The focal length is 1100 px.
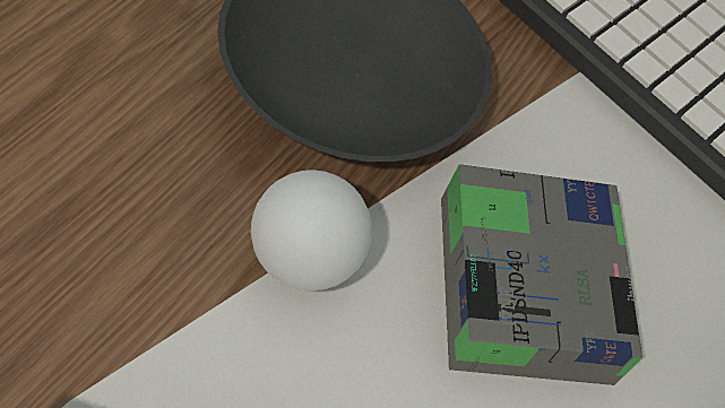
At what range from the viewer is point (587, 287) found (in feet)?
1.455

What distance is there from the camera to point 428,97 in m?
0.510

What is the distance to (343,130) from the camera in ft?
1.609

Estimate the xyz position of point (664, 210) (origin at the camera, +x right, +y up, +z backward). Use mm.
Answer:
(142, -3, -513)

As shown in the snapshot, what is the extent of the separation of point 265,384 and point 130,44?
0.174 m

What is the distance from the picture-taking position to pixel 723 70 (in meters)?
0.548

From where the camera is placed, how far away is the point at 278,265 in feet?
1.372

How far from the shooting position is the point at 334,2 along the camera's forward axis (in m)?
0.528

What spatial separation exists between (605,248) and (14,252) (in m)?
0.239

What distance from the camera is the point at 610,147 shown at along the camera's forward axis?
0.526 m

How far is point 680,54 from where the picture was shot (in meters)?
0.547

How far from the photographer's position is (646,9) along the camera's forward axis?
560 mm

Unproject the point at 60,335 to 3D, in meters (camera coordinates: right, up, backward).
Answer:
(-0.114, -0.050, -0.416)

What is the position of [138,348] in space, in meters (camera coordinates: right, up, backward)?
(-0.086, -0.055, -0.420)
